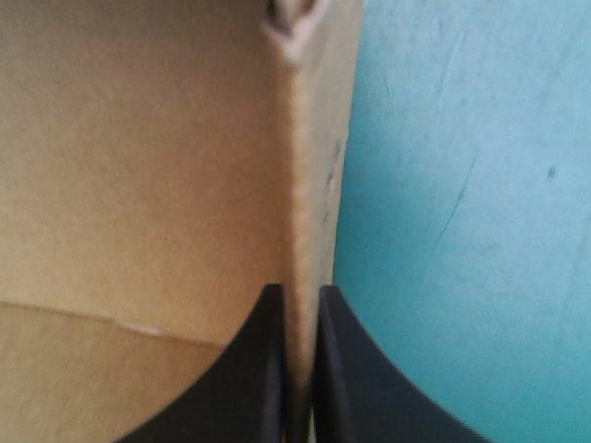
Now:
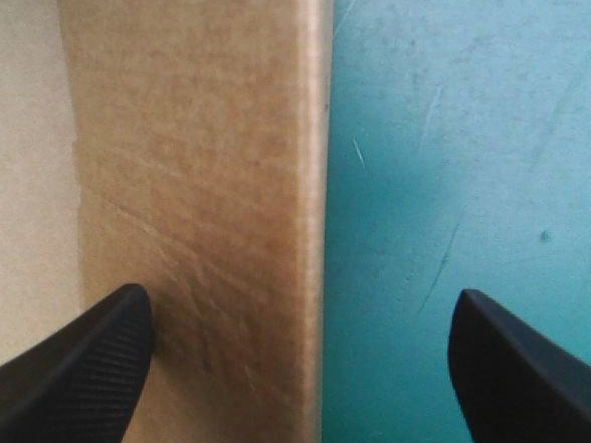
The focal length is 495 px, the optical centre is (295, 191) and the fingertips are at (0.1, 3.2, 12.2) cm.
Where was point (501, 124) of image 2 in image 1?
[514, 66]
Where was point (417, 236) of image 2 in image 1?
[438, 171]
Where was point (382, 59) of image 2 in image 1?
[414, 7]
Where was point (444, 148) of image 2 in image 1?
[465, 88]
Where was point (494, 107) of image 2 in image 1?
[508, 51]
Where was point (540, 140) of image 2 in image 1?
[547, 83]
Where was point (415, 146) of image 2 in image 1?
[439, 87]
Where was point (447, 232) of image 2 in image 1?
[465, 168]
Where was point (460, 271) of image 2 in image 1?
[476, 206]
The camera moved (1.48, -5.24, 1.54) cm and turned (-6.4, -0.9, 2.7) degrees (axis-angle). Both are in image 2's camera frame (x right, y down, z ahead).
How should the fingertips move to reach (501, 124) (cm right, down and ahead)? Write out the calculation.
Same point in image 1: (514, 66)
Lens distortion: small
Corrected for the turn = (514, 66) rotated by (6.4, 0.9, -2.7) degrees = (524, -7)
Disparity in y = -7 - 124 = -131 px
Pixels from centre = -7 - 191 = -198 px
Depth = (focal length * move down - pixels from centre * move ahead) / disparity = (495 * (-5.24) - (-198) * 1.54) / (-131) = (-2593.8 - (-304.92)) / (-131) = -2288.88 / (-131) = 17.5 cm
Right of the camera = (x - centre x) * depth / focal length = (501 - 295) * 17.5 / 495 = 7.3 cm
Down from the camera = (y - centre y) * depth / focal length = (124 - 191) * 17.5 / 495 = -2.4 cm
From the fingertips = (right, down, depth) - fingertips = (7.3, -2.4, 17.5) - (0.1, 3.2, 12.2) = (7.2, -5.6, 5.3) cm
Between the fingers? no
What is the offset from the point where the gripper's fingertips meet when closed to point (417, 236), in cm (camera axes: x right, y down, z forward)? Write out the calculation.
Same point in image 1: (438, 171)
Lens distortion: small
Corrected for the turn = (438, 171) rotated by (6.4, 0.9, -2.7) degrees = (446, 108)
Disparity in y = 108 - 236 = -128 px
Pixels from centre = 108 - 191 = -83 px
Depth = (focal length * move down - pixels from centre * move ahead) / disparity = (495 * (-5.24) - (-83) * 1.54) / (-128) = (-2593.8 - (-127.82)) / (-128) = -2465.98 / (-128) = 19.3 cm
Right of the camera = (x - centre x) * depth / focal length = (417 - 295) * 19.3 / 495 = 4.8 cm
Down from the camera = (y - centre y) * depth / focal length = (236 - 191) * 19.3 / 495 = 1.8 cm
From the fingertips = (right, down, depth) - fingertips = (4.8, 1.8, 19.3) - (0.1, 3.2, 12.2) = (4.7, -1.4, 7.1) cm
Between the fingers? no
